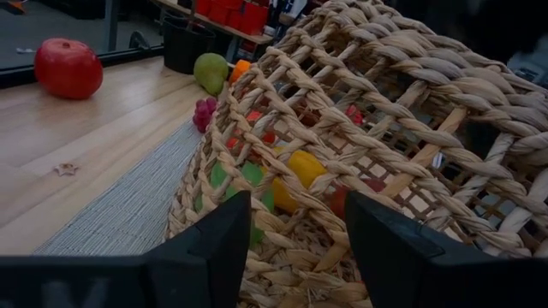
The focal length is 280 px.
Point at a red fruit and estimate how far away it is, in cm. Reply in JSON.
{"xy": [67, 63], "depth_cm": 37.0}
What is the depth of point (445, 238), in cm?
6.7
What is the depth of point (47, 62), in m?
0.364
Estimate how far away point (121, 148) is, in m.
0.350
